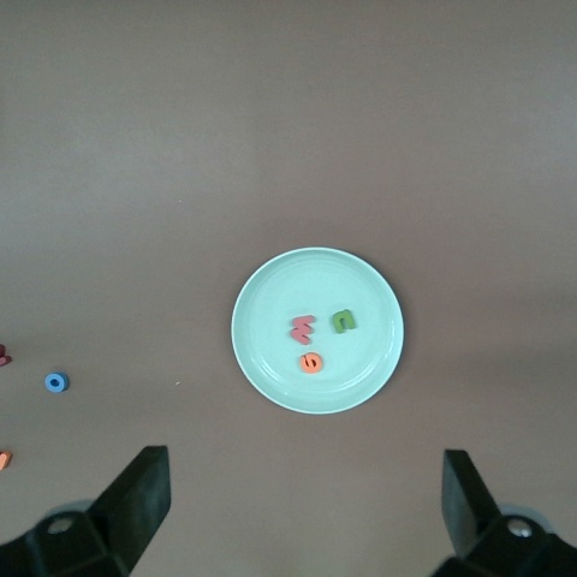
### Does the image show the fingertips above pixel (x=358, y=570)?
yes

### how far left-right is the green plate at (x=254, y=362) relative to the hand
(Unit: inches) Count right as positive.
-3.5

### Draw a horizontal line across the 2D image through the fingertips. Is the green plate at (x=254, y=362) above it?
yes

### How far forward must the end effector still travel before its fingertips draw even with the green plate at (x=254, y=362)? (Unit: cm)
38.7

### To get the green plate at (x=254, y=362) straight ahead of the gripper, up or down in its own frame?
down

